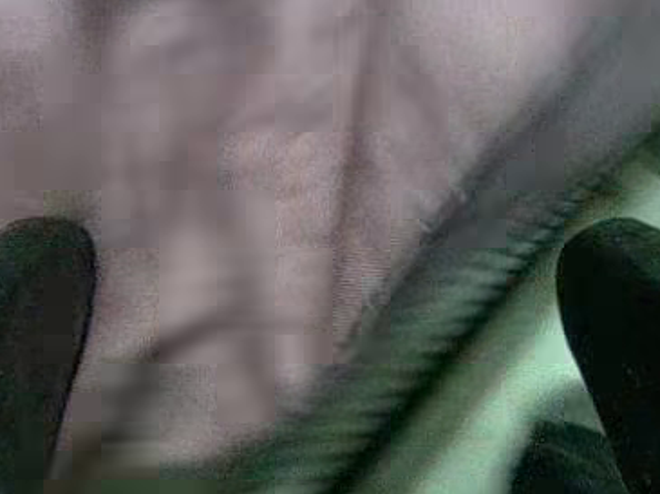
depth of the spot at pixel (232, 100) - 11.8 centimeters
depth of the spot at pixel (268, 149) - 12.6 centimeters
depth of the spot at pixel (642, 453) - 8.3 centimeters
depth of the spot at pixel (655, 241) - 9.1 centimeters
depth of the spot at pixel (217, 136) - 12.0 centimeters
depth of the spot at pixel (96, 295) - 11.5 centimeters
